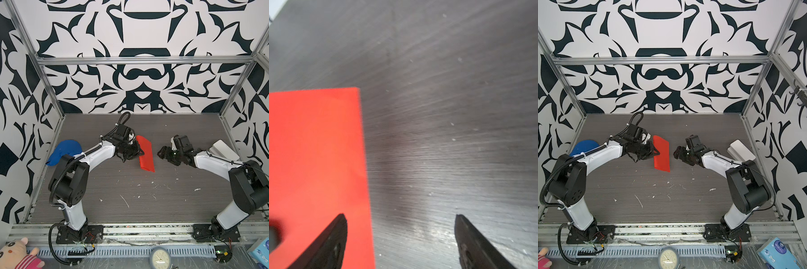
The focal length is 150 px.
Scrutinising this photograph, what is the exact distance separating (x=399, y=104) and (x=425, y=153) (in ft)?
0.206

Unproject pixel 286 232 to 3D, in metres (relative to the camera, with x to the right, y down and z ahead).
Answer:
(-0.100, 0.079, 0.127)

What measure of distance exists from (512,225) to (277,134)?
0.209 meters

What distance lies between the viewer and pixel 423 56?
0.538 feet

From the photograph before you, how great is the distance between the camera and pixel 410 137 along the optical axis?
0.569ft

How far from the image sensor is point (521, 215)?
4.71 inches

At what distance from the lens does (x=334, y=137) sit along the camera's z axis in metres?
0.138

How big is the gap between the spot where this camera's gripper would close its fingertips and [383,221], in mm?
119

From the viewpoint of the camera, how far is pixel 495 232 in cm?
12.9

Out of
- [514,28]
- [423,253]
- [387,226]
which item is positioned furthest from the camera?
[387,226]

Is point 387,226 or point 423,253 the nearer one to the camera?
point 423,253

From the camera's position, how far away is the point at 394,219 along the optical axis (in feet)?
0.613

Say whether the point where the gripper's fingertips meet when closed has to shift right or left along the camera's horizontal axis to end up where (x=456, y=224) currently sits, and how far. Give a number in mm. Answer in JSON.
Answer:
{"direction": "right", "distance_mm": 33}

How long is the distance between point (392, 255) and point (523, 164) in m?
0.176

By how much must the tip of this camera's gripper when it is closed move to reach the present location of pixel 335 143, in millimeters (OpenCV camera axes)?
(-61, -44, 44)

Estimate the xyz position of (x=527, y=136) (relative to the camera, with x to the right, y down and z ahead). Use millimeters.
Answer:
(96, 2, 117)

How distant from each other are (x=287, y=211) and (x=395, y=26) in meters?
0.213

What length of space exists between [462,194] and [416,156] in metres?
0.058

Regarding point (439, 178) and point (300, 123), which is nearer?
point (300, 123)

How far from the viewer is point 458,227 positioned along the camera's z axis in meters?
0.085

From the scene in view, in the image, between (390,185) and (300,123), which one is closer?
(300,123)

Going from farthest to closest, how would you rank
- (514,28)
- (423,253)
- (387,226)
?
(387,226)
(423,253)
(514,28)

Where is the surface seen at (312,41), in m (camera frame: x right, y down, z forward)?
(-0.177, -0.170, 0.292)

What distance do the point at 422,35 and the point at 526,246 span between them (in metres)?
0.203

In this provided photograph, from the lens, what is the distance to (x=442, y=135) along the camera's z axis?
6.02 inches

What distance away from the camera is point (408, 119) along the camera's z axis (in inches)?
6.87

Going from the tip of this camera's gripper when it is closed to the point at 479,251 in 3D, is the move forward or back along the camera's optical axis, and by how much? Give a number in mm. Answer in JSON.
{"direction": "back", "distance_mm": 32}
